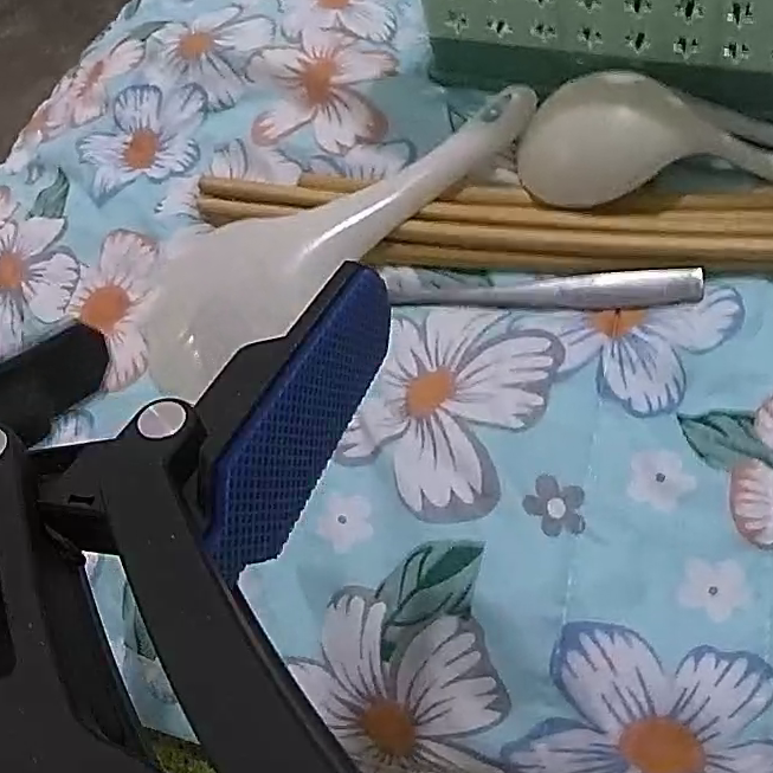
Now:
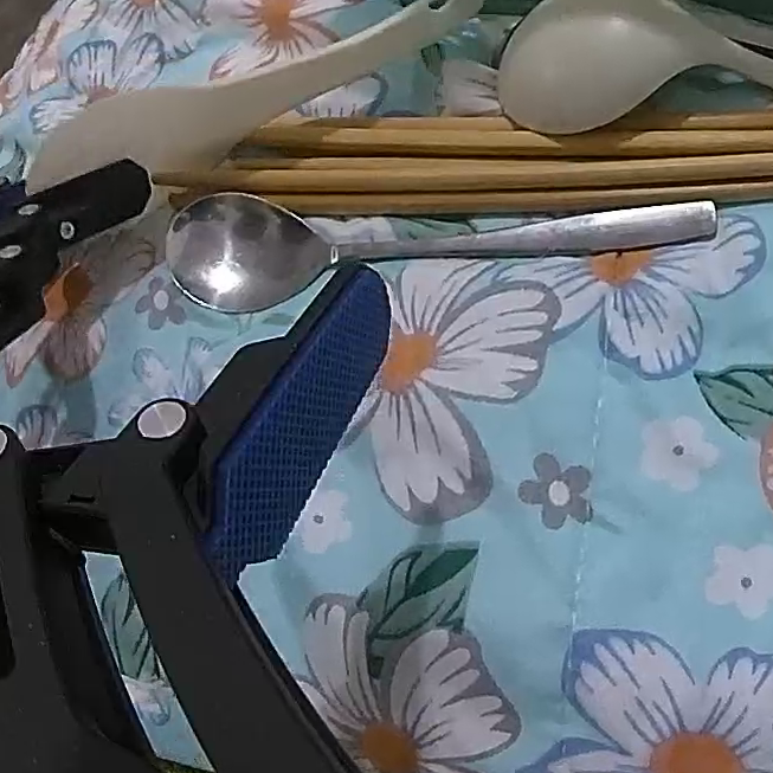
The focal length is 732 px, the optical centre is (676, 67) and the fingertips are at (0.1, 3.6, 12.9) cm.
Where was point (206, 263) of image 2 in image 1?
[247, 296]
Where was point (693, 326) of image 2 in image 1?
[677, 375]
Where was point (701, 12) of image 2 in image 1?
[698, 106]
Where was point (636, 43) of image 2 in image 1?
[640, 131]
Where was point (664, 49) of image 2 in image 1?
[664, 138]
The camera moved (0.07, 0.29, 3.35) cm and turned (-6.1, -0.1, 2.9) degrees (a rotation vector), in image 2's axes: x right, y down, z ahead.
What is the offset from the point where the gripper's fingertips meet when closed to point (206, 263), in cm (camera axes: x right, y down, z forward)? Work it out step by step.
Match in image 1: (247, 296)
Lens distortion: too large to triangulate
Depth ≈ 17.7 cm
Right of the camera ≈ -13.8 cm
Down from the camera ≈ 5.8 cm
From the fingertips = (right, down, depth) − fingertips = (-13.8, 5.8, 17.7) − (0.1, 3.6, 12.9) = (-13.9, 2.2, 4.8) cm
Between the fingers? no
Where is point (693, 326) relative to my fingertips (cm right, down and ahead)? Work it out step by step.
Match in image 1: (677, 375)
Lens distortion: too large to triangulate
Depth ≈ 17.9 cm
Right of the camera ≈ 0.4 cm
Down from the camera ≈ 6.6 cm
From the fingertips = (right, down, depth) − fingertips = (0.4, 6.6, 17.9) − (0.1, 3.6, 12.9) = (0.3, 3.0, 5.0) cm
Between the fingers? no
